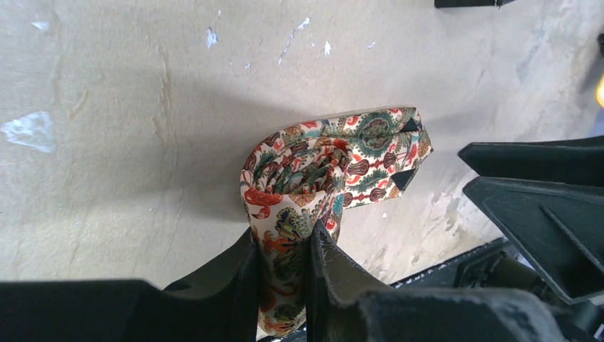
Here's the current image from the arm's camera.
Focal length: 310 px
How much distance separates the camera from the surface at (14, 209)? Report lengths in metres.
0.130 metres.
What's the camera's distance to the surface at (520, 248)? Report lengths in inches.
6.5 inches.
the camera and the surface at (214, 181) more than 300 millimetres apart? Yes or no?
No.
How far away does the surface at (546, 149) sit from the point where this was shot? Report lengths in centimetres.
18.4 centimetres.
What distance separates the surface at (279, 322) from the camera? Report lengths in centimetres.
12.4 centimetres.
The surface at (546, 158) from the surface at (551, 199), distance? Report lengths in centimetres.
4.6 centimetres.
